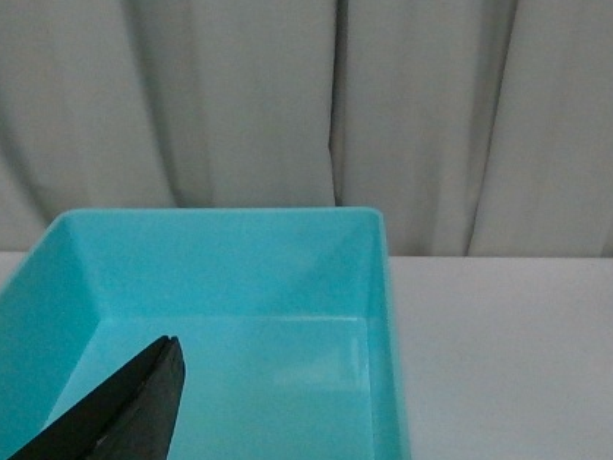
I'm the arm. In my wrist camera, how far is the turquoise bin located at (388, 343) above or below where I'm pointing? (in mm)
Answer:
Shift 156 mm down to line up.
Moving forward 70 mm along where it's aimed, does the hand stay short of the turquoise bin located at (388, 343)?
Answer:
yes
